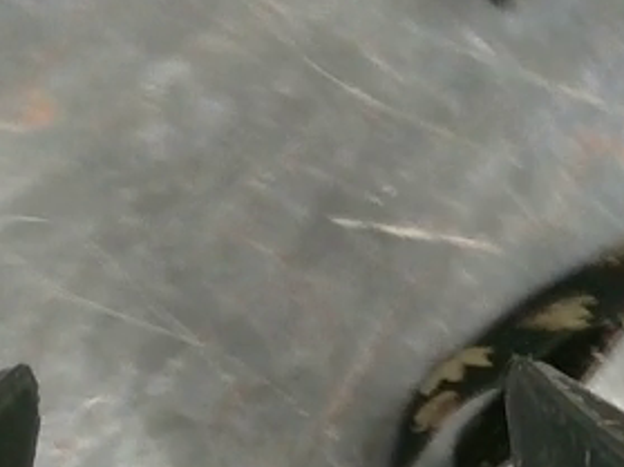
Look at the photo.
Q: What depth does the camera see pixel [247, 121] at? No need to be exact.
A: 38 centimeters
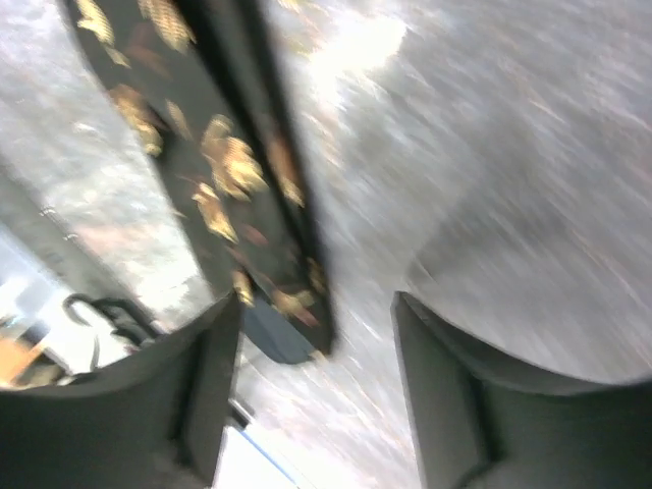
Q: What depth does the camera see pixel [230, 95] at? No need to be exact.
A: 12 centimeters
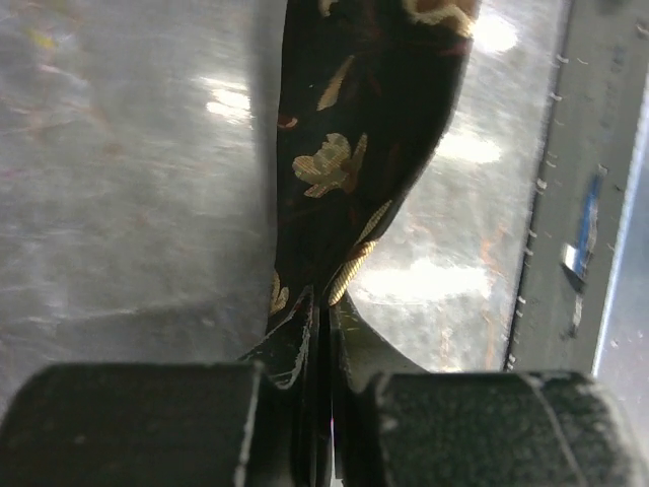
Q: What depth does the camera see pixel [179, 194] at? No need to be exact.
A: 14 centimeters
